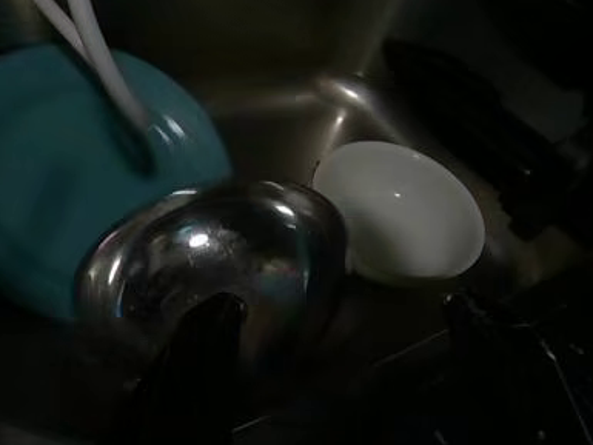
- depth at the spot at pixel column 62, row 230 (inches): 16.7
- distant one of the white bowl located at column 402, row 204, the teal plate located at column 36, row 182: white bowl
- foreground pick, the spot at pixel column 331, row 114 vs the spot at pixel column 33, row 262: spot at pixel column 33, row 262
